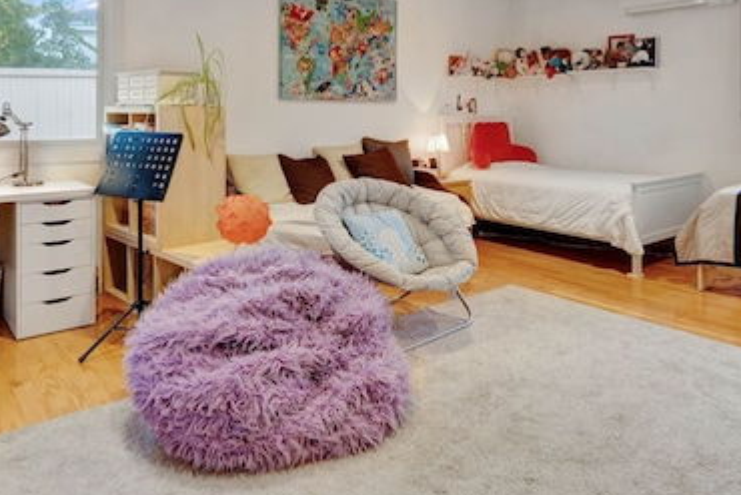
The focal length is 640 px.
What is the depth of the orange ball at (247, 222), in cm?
292.2
